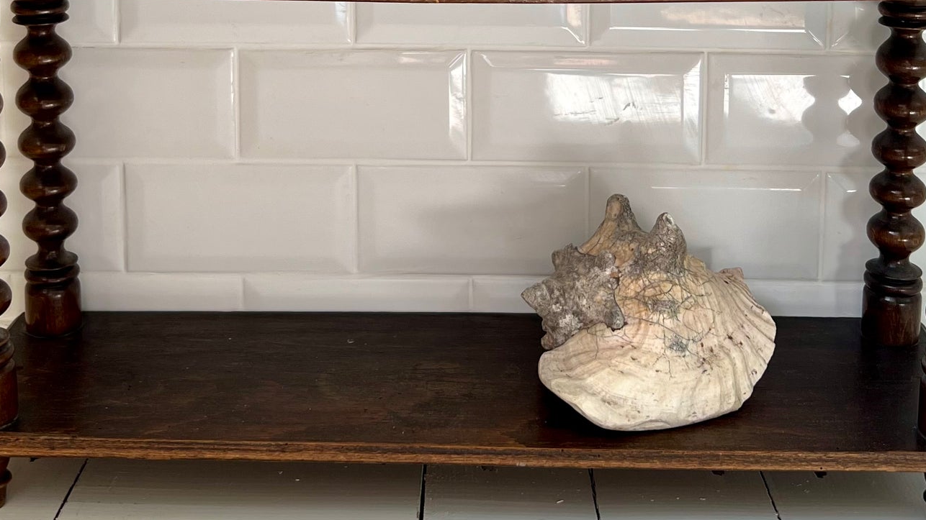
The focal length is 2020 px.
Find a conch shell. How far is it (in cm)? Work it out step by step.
Position in the image: (646, 329)
Opposite edges: (546, 277), (757, 380)
Size in pixels = √((757 - 546)² + (380 - 277)²) = 235 px
Physical size ≈ 11.9 cm
Distance from the camera = focal length · physical size / size in pixels = 2020 · 11.9 / 235 = 102.3 cm
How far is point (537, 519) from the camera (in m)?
1.033
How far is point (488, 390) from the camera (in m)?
1.059
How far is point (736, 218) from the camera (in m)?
1.139
